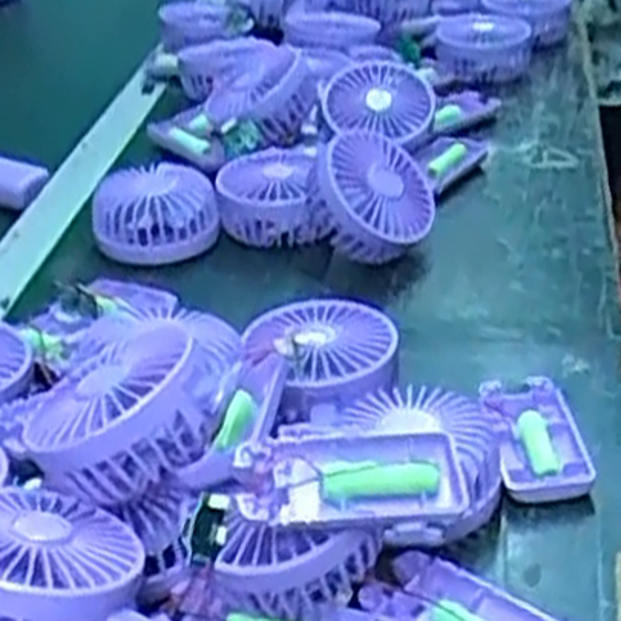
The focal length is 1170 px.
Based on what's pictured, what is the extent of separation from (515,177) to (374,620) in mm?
521

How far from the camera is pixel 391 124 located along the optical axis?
0.924 metres

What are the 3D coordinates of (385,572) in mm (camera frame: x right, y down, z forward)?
(34, 120, 526)

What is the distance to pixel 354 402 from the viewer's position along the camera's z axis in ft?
1.997

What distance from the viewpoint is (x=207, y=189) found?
2.774ft

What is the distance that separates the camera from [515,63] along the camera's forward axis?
1.108 meters

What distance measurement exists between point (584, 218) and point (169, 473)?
1.477 feet

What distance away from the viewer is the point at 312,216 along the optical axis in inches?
31.77

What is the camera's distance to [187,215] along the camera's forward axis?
2.739 feet

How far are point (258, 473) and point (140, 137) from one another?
0.517 meters

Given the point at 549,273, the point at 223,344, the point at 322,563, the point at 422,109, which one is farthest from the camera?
the point at 422,109

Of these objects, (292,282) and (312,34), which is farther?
(312,34)

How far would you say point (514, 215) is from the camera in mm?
870

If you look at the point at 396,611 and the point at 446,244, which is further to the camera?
the point at 446,244

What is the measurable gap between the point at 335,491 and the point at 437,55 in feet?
2.352

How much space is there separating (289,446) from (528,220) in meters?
0.429

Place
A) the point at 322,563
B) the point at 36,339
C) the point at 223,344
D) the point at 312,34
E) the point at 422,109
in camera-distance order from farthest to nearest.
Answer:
the point at 312,34
the point at 422,109
the point at 36,339
the point at 223,344
the point at 322,563

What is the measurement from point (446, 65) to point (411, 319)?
422 mm

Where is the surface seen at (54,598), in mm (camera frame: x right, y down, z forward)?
(-96, 108, 435)

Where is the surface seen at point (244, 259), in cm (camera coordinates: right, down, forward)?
(-4.7, -3.6, 84.3)

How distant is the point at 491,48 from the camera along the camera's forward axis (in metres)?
1.088

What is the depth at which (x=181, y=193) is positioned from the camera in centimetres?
83.9

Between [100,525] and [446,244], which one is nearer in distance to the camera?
[100,525]
